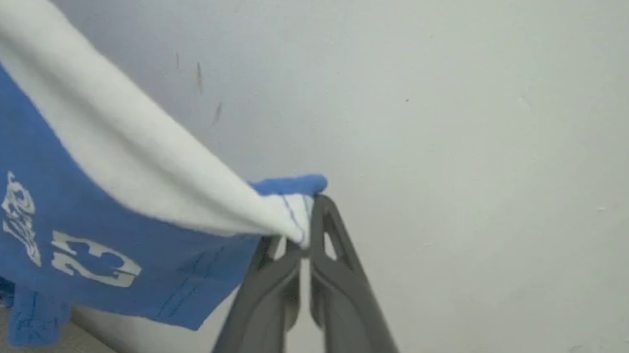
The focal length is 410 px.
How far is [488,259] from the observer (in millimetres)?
242

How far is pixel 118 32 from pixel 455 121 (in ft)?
0.630

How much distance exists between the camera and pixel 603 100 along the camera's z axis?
17.9 cm

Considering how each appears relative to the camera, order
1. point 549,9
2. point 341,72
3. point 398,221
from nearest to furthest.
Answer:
point 549,9 → point 341,72 → point 398,221

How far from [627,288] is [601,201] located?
6.1 cm

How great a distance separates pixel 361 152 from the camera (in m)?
0.228

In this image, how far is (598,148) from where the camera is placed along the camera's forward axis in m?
0.191

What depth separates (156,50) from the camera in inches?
9.01

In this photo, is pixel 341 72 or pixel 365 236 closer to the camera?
pixel 341 72

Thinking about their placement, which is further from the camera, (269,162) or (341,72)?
(269,162)

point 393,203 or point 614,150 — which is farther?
point 393,203

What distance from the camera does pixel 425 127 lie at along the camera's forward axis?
0.687 ft

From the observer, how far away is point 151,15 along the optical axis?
8.58 inches

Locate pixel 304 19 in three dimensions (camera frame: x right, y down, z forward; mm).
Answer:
(-5, -77, 197)

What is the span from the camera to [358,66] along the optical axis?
0.202 meters

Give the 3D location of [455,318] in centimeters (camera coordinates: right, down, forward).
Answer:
(9.1, 9.2, 27.4)

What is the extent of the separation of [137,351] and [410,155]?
33.1cm

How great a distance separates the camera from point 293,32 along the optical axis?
7.93 inches

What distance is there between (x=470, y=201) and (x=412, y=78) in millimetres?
76

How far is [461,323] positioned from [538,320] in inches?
1.79

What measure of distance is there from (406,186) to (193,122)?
0.132 meters

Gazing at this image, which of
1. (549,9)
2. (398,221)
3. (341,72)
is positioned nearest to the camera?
(549,9)

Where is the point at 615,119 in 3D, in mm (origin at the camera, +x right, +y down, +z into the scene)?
(134, -25, 182)
